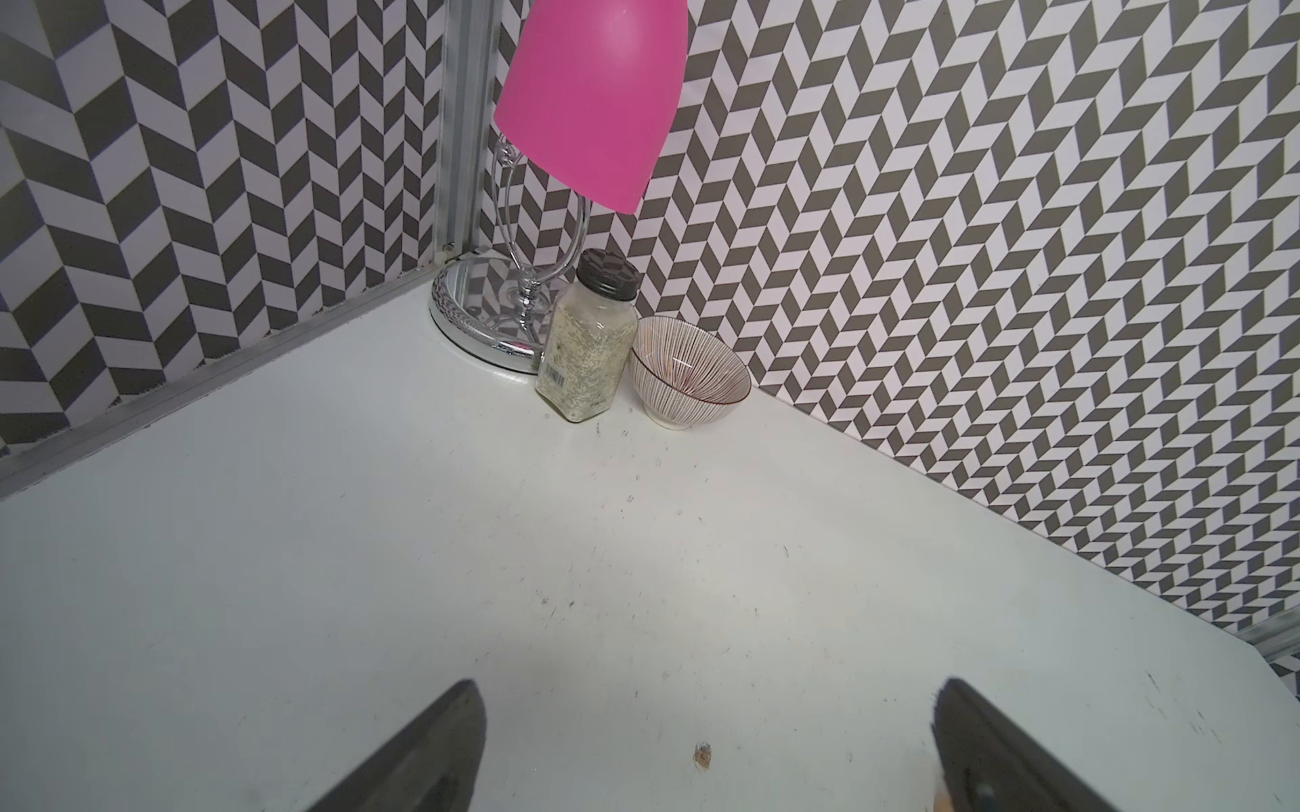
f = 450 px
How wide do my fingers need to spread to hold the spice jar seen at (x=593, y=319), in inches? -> Looks like 2.3in.
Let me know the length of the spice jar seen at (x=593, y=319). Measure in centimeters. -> Roughly 12.0cm at its longest.
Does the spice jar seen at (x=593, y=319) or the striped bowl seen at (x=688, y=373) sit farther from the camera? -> The farther one is the striped bowl.
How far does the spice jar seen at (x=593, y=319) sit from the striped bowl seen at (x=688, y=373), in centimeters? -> The distance is about 14.3cm.
